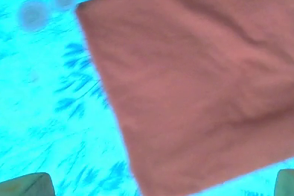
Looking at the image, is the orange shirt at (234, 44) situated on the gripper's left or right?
right
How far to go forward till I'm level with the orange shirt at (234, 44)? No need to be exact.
18 centimetres
